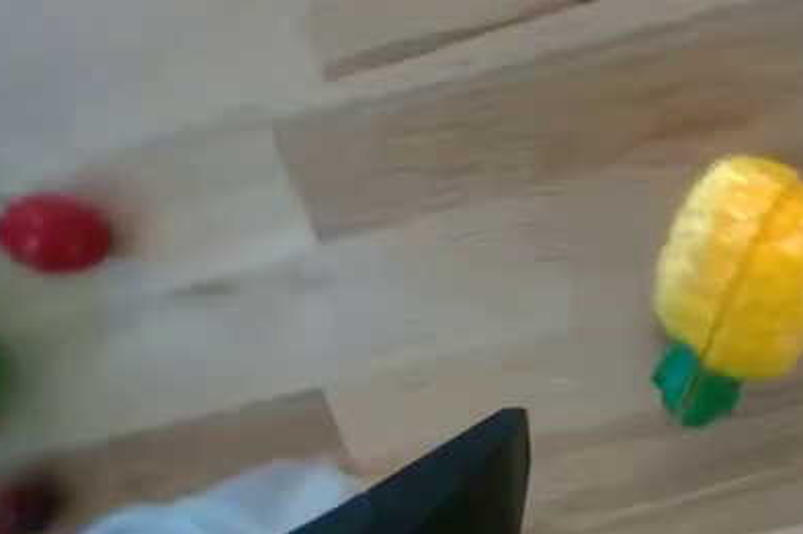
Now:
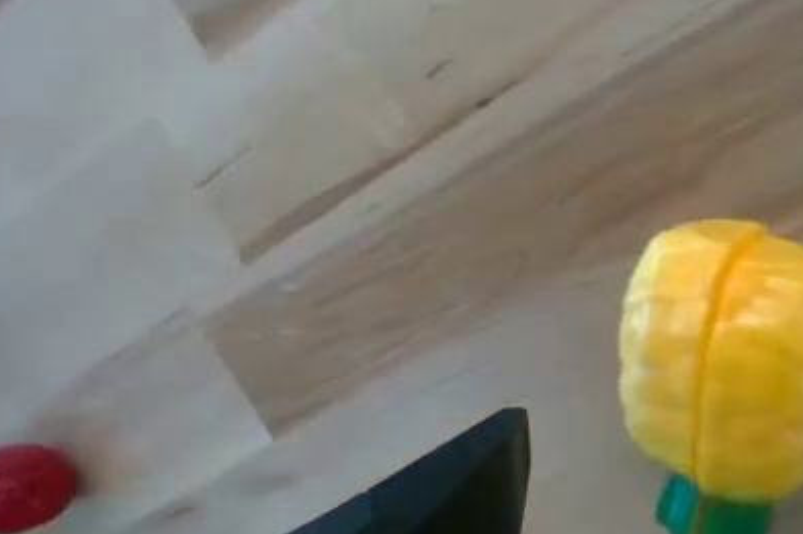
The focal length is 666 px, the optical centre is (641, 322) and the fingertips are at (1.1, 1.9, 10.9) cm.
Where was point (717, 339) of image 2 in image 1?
[760, 255]
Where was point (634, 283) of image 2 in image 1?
[698, 194]
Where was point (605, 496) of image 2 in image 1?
[608, 354]
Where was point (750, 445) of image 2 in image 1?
[754, 337]
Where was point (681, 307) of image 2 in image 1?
[736, 224]
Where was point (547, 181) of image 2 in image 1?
[625, 84]
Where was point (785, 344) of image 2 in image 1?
out of view
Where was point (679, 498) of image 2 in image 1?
[678, 366]
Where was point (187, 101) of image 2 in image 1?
out of view
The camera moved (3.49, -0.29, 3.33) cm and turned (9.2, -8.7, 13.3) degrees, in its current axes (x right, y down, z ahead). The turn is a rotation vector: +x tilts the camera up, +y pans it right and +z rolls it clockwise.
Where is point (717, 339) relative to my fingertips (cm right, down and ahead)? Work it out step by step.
Same point in image 1: (760, 255)
Lens distortion: small
Without the rotation = (760, 255) rotated by (-9.2, 8.7, -13.3) degrees = (859, 323)
Disparity in x = 859 - 717 = 142 px
Pixels from centre = 859 - 641 = 218 px
Depth = (focal length * move right - pixels from centre * move ahead) / disparity = (666 * 3.49 - 218 * 3.33) / 142 = (2324.34 - 725.94) / 142 = 1598.4 / 142 = 11.3 cm
Right of the camera = (x - centre x) * depth / focal length = (717 - 641) * 11.3 / 666 = 1.3 cm
Down from the camera = (y - centre y) * depth / focal length = (339 - 322) * 11.3 / 666 = 0.3 cm
From the fingertips = (right, down, depth) - fingertips = (1.3, 0.3, 11.3) - (1.1, 1.9, 10.9) = (0.2, -1.6, 0.4) cm
Between the fingers? maybe
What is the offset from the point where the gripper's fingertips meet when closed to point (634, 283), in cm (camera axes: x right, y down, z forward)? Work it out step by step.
Same point in image 1: (698, 194)
Lens distortion: small
Without the rotation = (698, 194) rotated by (-9.2, 8.7, -13.3) degrees = (780, 279)
Disparity in x = 780 - 634 = 146 px
Pixels from centre = 780 - 641 = 139 px
Depth = (focal length * move right - pixels from centre * move ahead) / disparity = (666 * 3.49 - 139 * 3.33) / 146 = (2324.34 - 462.87) / 146 = 1861.47 / 146 = 12.7 cm
Right of the camera = (x - centre x) * depth / focal length = (634 - 641) * 12.7 / 666 = -0.1 cm
Down from the camera = (y - centre y) * depth / focal length = (283 - 322) * 12.7 / 666 = -0.7 cm
From the fingertips = (right, down, depth) - fingertips = (-0.1, -0.7, 12.7) - (1.1, 1.9, 10.9) = (-1.2, -2.6, 1.8) cm
Between the fingers? no
